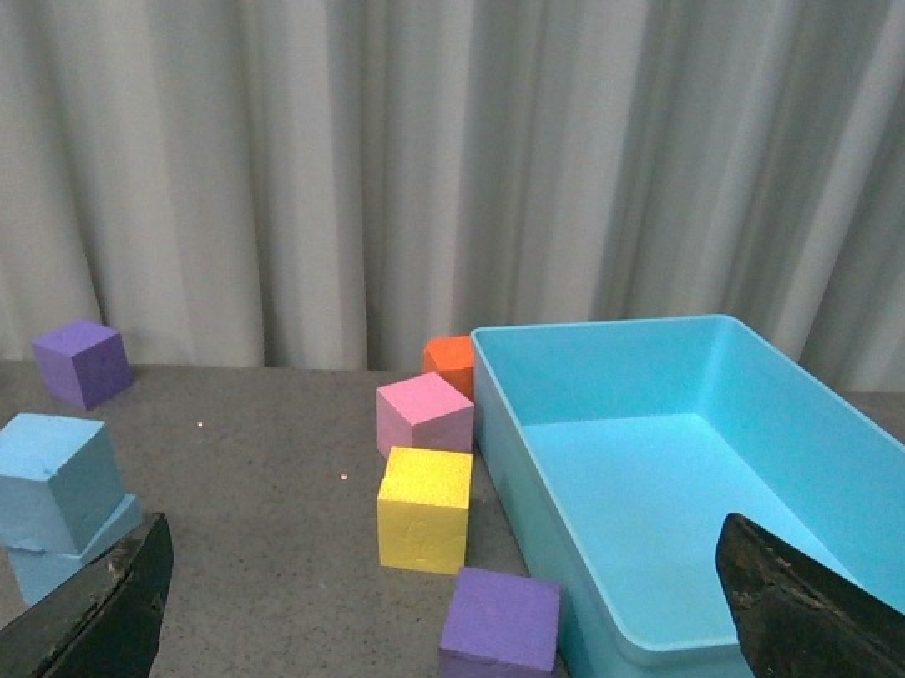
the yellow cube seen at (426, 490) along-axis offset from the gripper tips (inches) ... 10.4
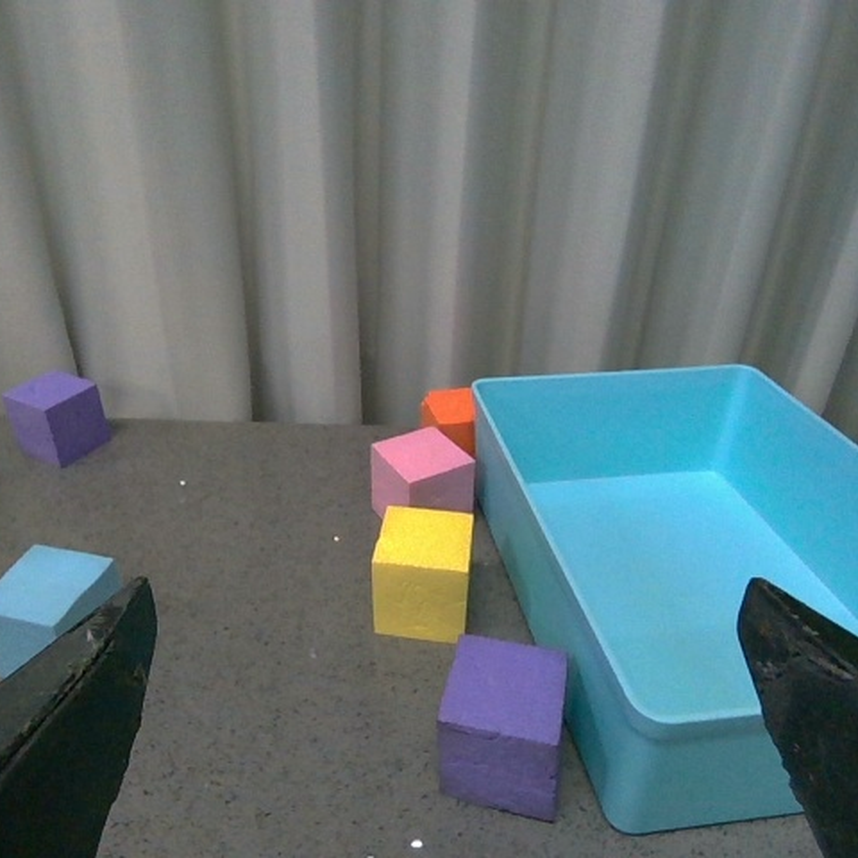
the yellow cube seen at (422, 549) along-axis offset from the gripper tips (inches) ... 10.6
